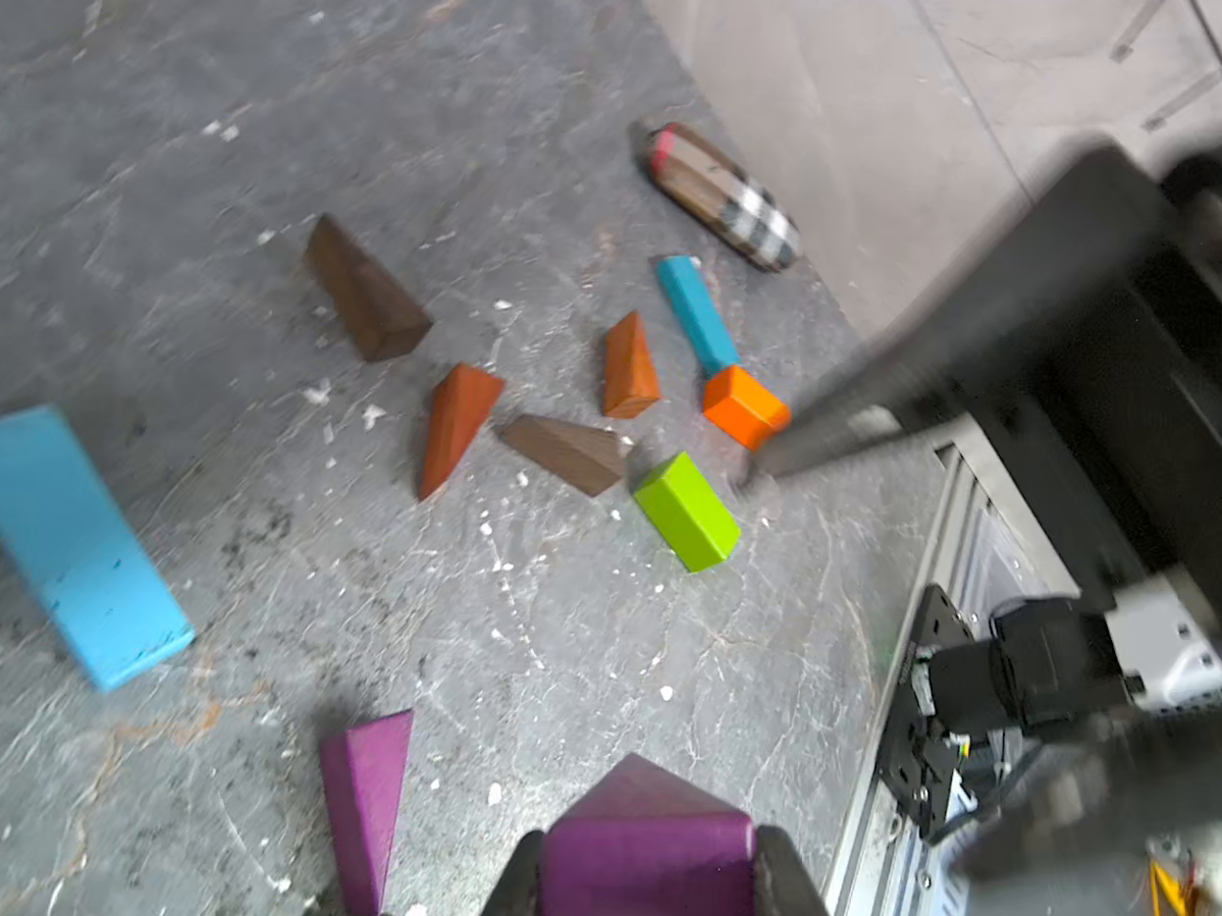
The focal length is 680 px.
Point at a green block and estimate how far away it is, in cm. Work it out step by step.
Position in the image: (679, 502)
Opposite edges: (657, 472), (723, 559)
Size in the image = √((723 − 657)² + (559 − 472)²) = 109 px
Physical size ≈ 6.2 cm
Depth = focal length × physical size / size in the image = 680 × 6.2 / 109 = 38.7 cm
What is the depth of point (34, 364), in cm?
23.7
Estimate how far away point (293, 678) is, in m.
0.26
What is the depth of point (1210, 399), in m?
0.11
